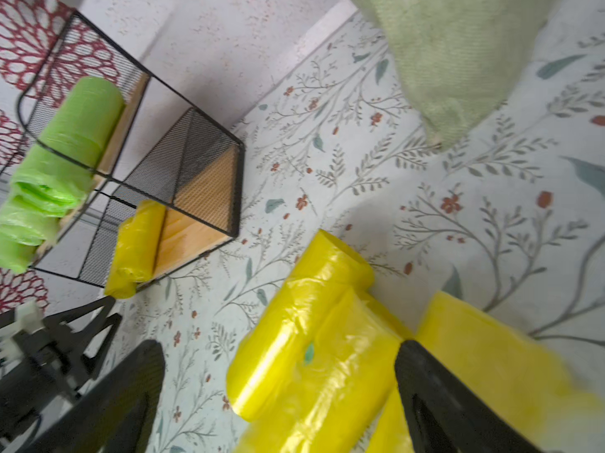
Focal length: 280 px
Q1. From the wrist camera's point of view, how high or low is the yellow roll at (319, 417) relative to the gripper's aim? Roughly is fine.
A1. Down 8 cm

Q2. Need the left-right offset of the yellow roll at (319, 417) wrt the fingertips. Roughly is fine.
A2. Right 2 cm

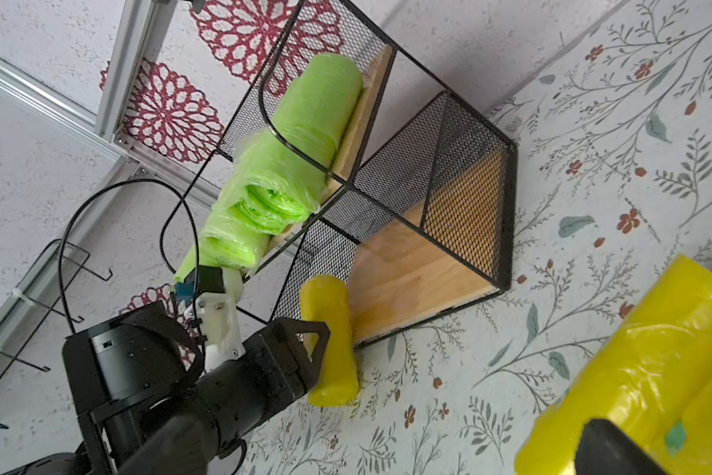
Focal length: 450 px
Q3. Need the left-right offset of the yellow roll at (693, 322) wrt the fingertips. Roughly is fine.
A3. Right 13 cm

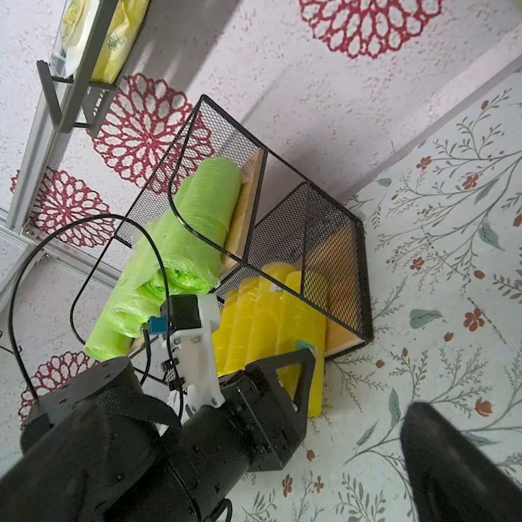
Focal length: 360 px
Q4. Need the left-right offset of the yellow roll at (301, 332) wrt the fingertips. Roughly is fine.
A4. Right 5 cm

